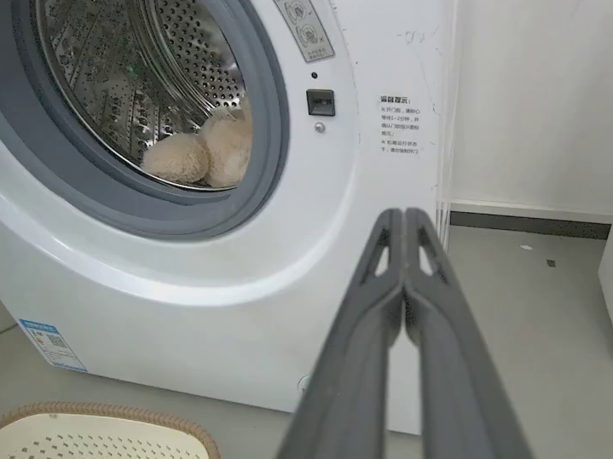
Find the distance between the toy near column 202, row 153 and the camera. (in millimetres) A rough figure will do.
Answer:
587 millimetres.
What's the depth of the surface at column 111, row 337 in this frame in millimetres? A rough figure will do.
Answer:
650 millimetres.
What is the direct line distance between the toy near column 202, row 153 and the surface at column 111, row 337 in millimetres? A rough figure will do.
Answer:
286 millimetres.
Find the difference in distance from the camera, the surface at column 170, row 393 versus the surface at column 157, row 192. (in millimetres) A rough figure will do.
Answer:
144 millimetres.
